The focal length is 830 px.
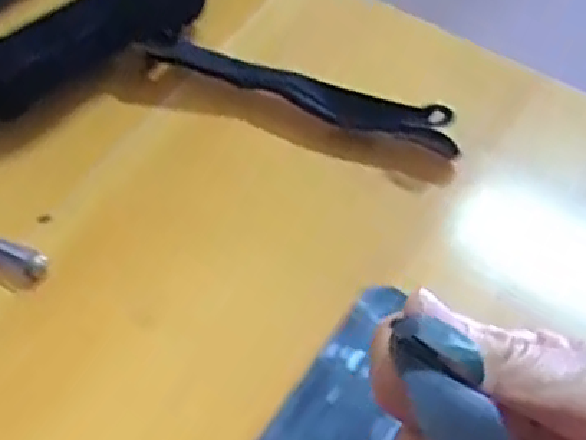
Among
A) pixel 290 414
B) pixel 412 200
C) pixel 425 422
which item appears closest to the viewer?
pixel 425 422

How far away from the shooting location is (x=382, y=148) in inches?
18.07

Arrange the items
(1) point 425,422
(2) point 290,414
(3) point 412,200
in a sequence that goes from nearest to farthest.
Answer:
(1) point 425,422
(2) point 290,414
(3) point 412,200

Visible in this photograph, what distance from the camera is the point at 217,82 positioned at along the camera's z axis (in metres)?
0.484

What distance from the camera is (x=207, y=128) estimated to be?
0.483 metres

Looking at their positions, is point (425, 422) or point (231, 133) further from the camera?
point (231, 133)

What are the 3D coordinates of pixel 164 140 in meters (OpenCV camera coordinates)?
(-0.075, -0.047, 0.488)

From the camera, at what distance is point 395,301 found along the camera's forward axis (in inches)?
16.44

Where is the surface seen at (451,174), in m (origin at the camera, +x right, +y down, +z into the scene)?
(0.088, -0.025, 0.462)

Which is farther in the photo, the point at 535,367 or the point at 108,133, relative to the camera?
the point at 108,133

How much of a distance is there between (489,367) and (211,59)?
31.8cm

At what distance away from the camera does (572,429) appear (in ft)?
0.725

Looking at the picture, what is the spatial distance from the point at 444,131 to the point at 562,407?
0.249 m

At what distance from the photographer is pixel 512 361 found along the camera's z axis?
0.222 m

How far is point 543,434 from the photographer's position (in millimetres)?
226

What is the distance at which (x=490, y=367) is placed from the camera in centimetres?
21.9

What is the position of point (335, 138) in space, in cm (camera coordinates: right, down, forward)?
(2.4, -4.5, 46.6)

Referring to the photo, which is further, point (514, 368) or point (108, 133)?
point (108, 133)

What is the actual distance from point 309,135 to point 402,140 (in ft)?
0.173

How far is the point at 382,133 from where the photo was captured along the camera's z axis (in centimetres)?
45.8

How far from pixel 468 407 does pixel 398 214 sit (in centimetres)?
26.3

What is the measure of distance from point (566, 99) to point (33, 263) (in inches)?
12.46

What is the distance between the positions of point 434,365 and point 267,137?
0.276 metres
